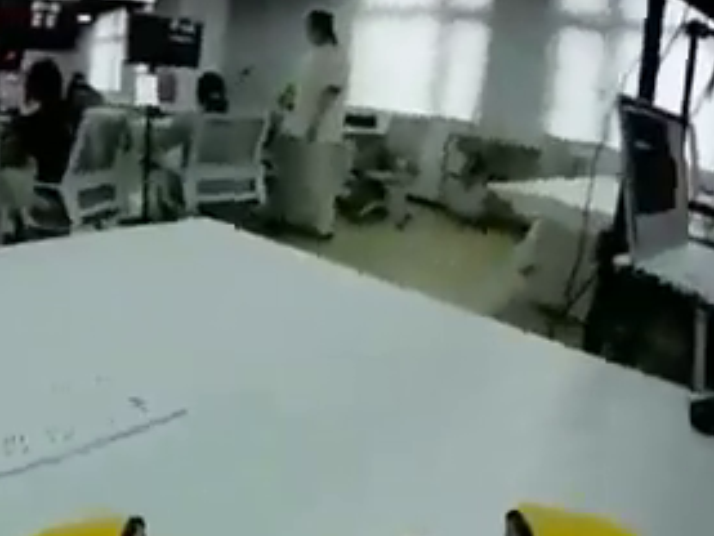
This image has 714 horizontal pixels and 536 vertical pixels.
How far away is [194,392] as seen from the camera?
19.72 inches

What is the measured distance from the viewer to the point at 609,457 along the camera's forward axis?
17.85 inches

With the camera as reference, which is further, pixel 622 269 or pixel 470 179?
pixel 470 179

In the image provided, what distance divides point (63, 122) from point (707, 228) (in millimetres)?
2815

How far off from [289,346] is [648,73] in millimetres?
718

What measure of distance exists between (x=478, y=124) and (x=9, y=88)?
3.86 m

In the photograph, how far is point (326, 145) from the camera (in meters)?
3.82

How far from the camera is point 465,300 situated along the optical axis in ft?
9.98

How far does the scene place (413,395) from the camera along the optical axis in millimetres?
542

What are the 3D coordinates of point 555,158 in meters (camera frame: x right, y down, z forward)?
(1.688, -0.922, 4.358)

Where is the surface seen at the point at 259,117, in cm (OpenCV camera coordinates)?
(-51.5, -80.0, 279.0)

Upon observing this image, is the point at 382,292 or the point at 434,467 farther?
the point at 382,292

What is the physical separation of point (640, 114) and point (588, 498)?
59.1 cm

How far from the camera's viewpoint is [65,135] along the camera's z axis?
7.770ft

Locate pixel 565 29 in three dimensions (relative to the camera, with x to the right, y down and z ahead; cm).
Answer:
(185.4, -207.8, 422.6)

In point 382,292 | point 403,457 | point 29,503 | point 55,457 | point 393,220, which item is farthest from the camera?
point 393,220

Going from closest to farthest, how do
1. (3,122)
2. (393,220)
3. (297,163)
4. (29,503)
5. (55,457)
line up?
(29,503) → (55,457) → (3,122) → (297,163) → (393,220)

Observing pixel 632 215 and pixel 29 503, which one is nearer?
pixel 29 503

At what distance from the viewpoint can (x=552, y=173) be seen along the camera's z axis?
4.39 m

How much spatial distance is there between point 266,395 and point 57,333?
0.892ft

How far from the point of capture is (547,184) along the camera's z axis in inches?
95.07

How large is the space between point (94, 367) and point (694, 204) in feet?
5.23

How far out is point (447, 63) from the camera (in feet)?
16.11
